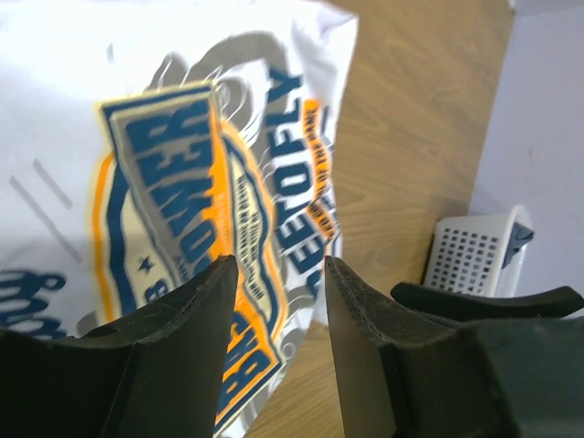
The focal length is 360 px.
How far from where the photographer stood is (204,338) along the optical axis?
0.325ft

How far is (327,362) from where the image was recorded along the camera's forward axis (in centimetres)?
37.5

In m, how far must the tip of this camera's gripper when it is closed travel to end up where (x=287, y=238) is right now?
0.085

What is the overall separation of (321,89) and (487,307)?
18.6 centimetres

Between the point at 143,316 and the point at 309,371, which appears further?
the point at 309,371

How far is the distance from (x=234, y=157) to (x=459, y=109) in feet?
1.503

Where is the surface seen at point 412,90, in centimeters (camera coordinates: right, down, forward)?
(13.2, -14.9, 39.6)

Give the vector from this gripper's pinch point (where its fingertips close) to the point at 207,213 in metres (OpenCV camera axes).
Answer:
(-0.039, -0.022, 0.035)

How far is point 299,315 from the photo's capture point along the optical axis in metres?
0.247

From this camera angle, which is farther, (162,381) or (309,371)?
(309,371)

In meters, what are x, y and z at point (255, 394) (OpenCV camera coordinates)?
(-0.025, 0.108, 0.226)

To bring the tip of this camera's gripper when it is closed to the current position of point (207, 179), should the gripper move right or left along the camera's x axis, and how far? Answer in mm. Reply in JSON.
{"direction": "left", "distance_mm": 38}

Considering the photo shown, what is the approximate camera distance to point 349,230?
352 mm

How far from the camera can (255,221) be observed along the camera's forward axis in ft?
0.699

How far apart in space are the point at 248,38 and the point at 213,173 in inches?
2.75

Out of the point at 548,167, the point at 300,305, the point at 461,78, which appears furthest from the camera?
the point at 548,167

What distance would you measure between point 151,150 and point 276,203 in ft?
0.295

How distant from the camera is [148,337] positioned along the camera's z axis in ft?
0.224

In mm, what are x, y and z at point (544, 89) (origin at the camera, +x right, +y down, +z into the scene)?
(461, -248, 652)

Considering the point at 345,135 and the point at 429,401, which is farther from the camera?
the point at 345,135

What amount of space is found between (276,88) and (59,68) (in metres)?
0.109

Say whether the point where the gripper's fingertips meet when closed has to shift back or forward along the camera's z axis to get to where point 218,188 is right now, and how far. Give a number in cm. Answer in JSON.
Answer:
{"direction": "forward", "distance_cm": 3.7}

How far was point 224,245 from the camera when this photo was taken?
0.198 metres

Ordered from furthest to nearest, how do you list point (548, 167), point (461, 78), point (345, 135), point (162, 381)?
point (548, 167) > point (461, 78) > point (345, 135) > point (162, 381)

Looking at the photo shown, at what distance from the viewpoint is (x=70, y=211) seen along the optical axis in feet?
0.437

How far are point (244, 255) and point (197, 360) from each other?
0.400 ft

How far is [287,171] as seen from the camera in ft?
0.737
